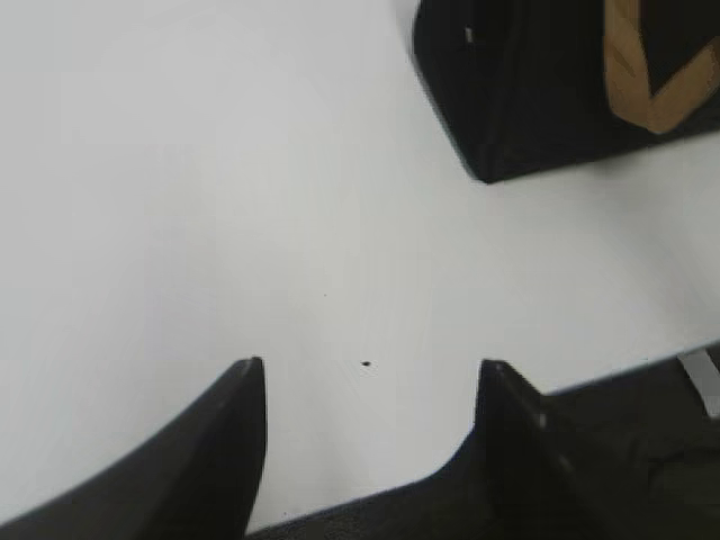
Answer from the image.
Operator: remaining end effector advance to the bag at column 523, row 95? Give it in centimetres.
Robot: Something like 27.8 cm.
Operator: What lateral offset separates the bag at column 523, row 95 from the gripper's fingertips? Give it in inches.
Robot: About 4.1 in right, I think.
